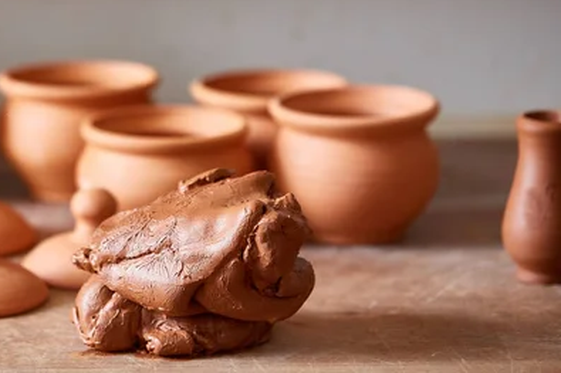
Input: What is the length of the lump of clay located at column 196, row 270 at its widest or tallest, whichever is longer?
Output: It comes to about 0.5 feet.
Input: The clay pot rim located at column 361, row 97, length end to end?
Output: Maybe 0.4 feet.
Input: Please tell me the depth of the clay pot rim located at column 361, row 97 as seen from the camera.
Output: The clay pot rim located at column 361, row 97 sits about 5.1 feet away.
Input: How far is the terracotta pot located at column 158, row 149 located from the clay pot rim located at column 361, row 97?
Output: 0.6 feet or so.
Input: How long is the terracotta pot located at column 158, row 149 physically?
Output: Estimated 0.4 feet.
